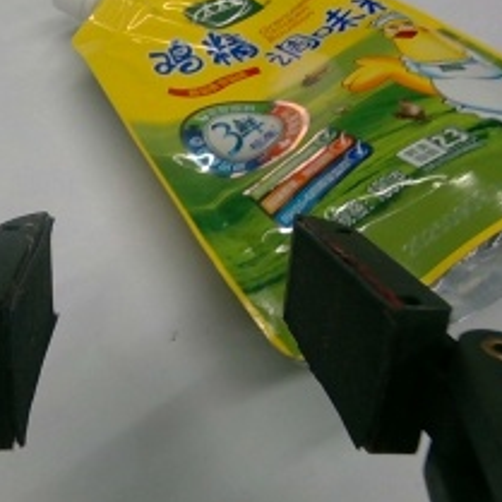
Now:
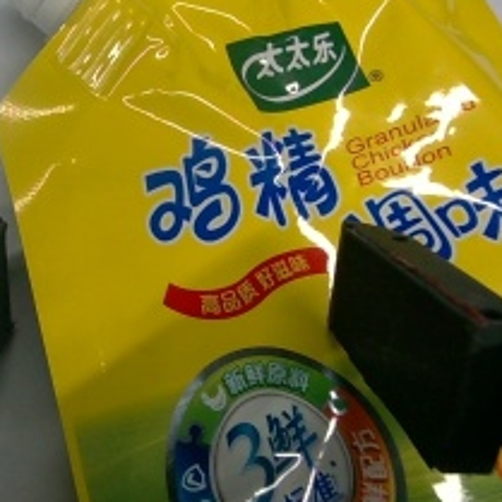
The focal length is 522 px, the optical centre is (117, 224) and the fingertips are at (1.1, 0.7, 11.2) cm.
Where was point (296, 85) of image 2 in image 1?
[224, 18]
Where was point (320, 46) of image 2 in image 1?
[233, 0]
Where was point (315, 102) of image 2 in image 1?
[237, 22]
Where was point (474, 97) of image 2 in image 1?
out of view
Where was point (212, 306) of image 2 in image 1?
[195, 93]
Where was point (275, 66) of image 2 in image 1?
[210, 12]
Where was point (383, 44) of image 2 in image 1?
out of view
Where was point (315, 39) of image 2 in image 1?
out of view
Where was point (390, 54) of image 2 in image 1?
out of view
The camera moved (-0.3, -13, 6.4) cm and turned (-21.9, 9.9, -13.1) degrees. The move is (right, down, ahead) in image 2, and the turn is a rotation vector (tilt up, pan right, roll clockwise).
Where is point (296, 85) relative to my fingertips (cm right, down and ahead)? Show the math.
Same point in image 1: (224, 18)
Lens distortion: small
With the camera's turn undone = (224, 18) rotated by (21.9, -9.9, 13.1) degrees = (227, -225)
Disparity in y = -225 - 85 = -310 px
Pixels from centre = -225 - 224 = -449 px
Depth = (focal length * move down - pixels from centre * move ahead) / disparity = (522 * (-13) - (-449) * 6.4) / (-310) = (-6786 - (-2873.6)) / (-310) = -3912.4 / (-310) = 12.6 cm
Right of the camera = (x - centre x) * depth / focal length = (296 - 117) * 12.6 / 522 = 4.3 cm
Down from the camera = (y - centre y) * depth / focal length = (85 - 224) * 12.6 / 522 = -3.4 cm
From the fingertips = (right, down, depth) - fingertips = (4.3, -3.4, 12.6) - (1.1, 0.7, 11.2) = (3.2, -4.1, 1.4) cm
If I closed now, would that point be between the fingertips? no
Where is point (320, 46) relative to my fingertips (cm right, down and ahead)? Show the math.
Same point in image 1: (233, 0)
Lens distortion: small
With the camera's turn undone = (233, 0) rotated by (21.9, -9.9, 13.1) degrees = (245, -248)
Disparity in y = -248 - 46 = -294 px
Pixels from centre = -248 - 224 = -472 px
Depth = (focal length * move down - pixels from centre * move ahead) / disparity = (522 * (-13) - (-472) * 6.4) / (-294) = (-6786 - (-3020.8)) / (-294) = -3765.2 / (-294) = 12.8 cm
Right of the camera = (x - centre x) * depth / focal length = (320 - 117) * 12.8 / 522 = 5.0 cm
Down from the camera = (y - centre y) * depth / focal length = (46 - 224) * 12.8 / 522 = -4.4 cm
From the fingertips = (right, down, depth) - fingertips = (5.0, -4.4, 12.8) - (1.1, 0.7, 11.2) = (3.9, -5.1, 1.6) cm
If I closed now, would that point be between the fingertips? no
